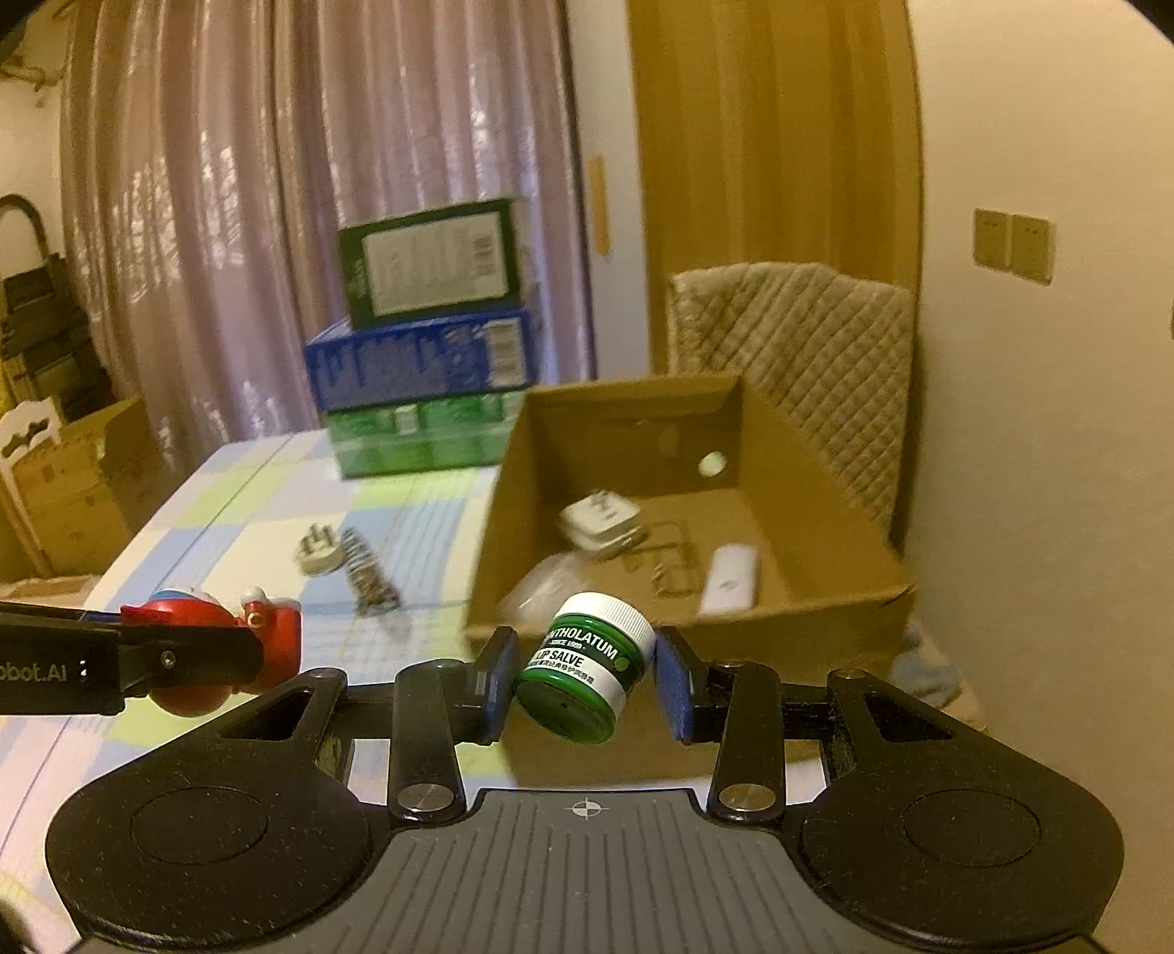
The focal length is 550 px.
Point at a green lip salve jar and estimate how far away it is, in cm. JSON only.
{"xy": [596, 647], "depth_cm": 12.7}
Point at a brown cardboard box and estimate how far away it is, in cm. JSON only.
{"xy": [805, 551], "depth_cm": 38.0}
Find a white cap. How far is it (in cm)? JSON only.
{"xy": [605, 607], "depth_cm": 13.6}
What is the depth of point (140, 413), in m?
1.060
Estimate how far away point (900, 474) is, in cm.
95.7
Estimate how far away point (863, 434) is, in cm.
82.4
